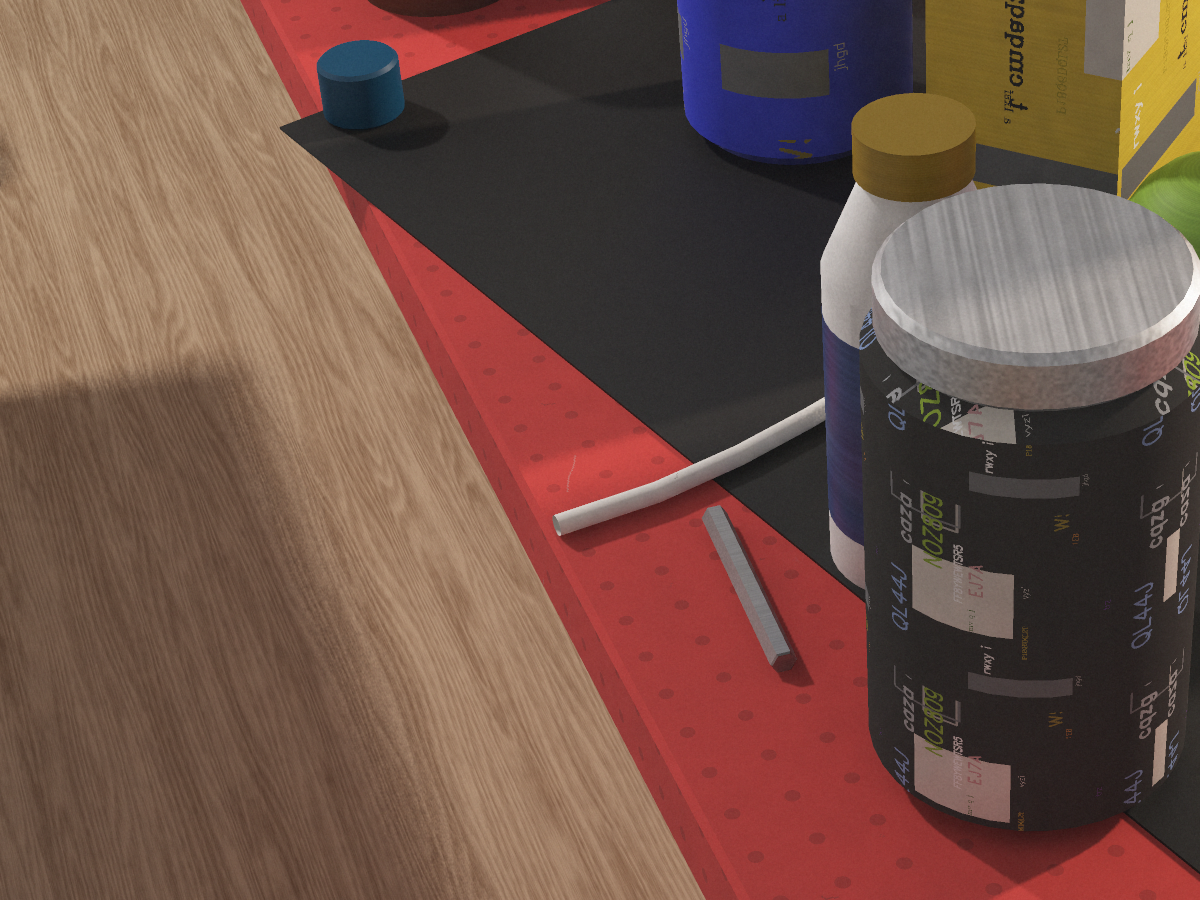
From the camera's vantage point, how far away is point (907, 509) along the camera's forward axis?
594 millimetres

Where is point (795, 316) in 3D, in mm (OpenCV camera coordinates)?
(60, -41, 823)

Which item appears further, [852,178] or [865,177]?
[852,178]

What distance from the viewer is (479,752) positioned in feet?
5.821

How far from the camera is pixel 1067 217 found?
598mm

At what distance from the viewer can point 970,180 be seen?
2.143 ft

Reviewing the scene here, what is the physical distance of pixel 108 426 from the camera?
6.908 ft

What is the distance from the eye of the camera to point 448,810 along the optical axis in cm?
173.3

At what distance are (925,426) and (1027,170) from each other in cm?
25.7

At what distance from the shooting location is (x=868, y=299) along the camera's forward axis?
26.01 inches

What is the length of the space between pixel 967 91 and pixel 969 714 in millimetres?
256

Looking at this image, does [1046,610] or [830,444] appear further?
[830,444]

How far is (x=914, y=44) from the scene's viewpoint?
0.954 metres

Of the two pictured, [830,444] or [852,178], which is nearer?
[830,444]

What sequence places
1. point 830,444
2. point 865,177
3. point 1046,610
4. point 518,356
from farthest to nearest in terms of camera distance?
point 518,356, point 830,444, point 865,177, point 1046,610

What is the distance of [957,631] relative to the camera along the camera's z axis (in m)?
0.604

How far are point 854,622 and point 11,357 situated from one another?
1.588m

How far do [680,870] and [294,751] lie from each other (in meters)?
0.285

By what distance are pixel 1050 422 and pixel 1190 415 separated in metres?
0.035

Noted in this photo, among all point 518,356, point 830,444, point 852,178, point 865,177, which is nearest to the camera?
point 865,177

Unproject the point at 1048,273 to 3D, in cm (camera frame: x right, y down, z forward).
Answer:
(9.7, -3.8, 58.1)

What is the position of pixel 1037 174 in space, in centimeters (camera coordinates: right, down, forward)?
(13.2, -8.3, 81.2)

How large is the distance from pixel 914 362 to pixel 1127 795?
0.425 feet
